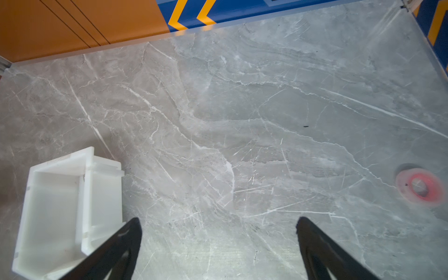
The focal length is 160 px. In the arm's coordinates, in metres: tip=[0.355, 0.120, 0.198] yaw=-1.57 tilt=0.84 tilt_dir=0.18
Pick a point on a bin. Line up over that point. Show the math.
Bin: at (101, 193)
Spot straight below the gripper: (239, 207)
Offset right in the picture ≈ -0.224 m
Offset up in the picture ≈ 0.023 m
Picture right, in the arm's axes = (cos(yaw), sin(yaw)) = (cos(-1.57), sin(-1.57)) = (0.001, -1.000)
Picture up, in the arm's axes = (-sin(yaw), cos(yaw)) = (1.000, 0.001)
Move = offset right × picture right + offset up × picture up = -0.224 × (0.001, -1.000) + 0.023 × (1.000, 0.001) = (0.023, 0.224) m
Target = tip + move = (0.355, 0.120) + (0.023, 0.224) = (0.378, 0.344) m
Distance to move = √(0.023² + 0.224²) = 0.225 m
Lined up to begin with (within 0.02 m)? 0.225 ≥ 0.02, so no
